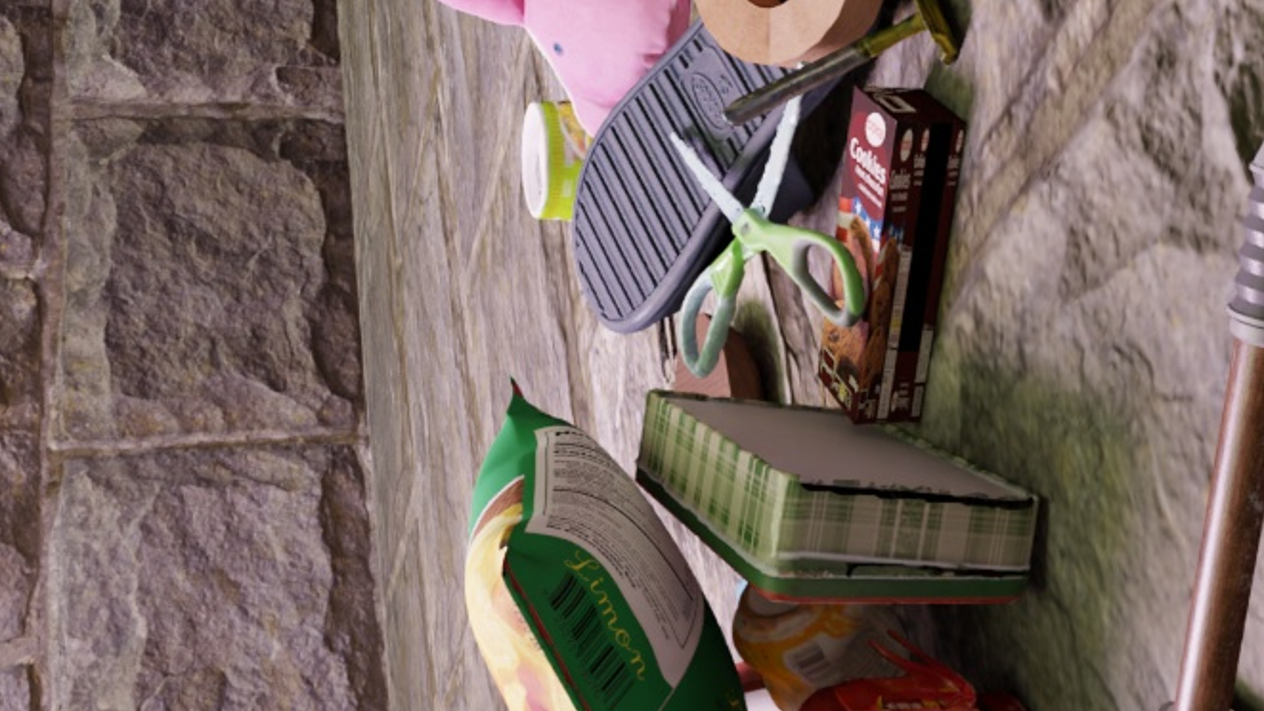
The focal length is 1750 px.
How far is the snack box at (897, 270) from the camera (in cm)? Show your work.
Endpoints: (910, 89), (865, 421)
Actual span ≈ 14.9 cm
Span in the image = sqrt((910 - 865)^2 + (421 - 89)^2) = 335 px
Distance from the camera = focal length * actual span / span in the image = 1750 * 14.9 / 335 = 77.8 cm
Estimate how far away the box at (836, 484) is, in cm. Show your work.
Endpoints: (637, 479), (1037, 525)
Actual span ≈ 17.1 cm
Span in the image = sqrt((1037 - 637)^2 + (525 - 479)^2) = 403 px
Distance from the camera = focal length * actual span / span in the image = 1750 * 17.1 / 403 = 74.3 cm
